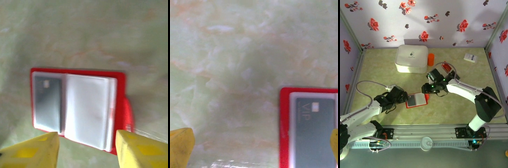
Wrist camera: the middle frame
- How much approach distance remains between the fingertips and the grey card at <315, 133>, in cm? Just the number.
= 4.9
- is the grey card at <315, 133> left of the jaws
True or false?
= False.
